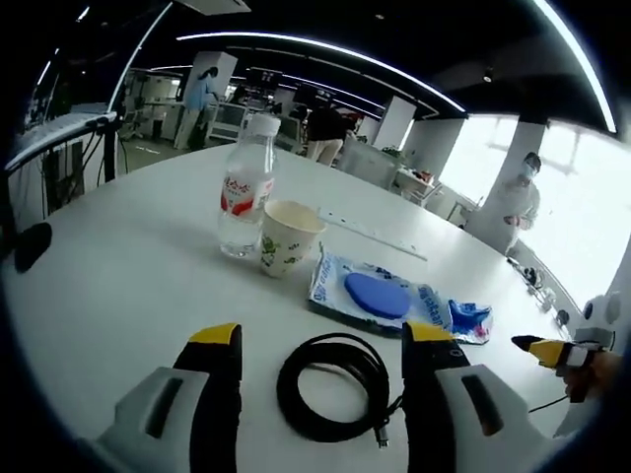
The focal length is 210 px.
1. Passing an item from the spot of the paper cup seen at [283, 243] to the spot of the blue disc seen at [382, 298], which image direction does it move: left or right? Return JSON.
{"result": "right"}
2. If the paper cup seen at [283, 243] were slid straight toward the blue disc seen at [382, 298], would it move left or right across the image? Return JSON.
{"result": "right"}
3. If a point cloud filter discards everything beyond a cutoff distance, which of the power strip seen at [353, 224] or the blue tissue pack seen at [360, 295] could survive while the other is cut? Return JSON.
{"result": "the blue tissue pack"}
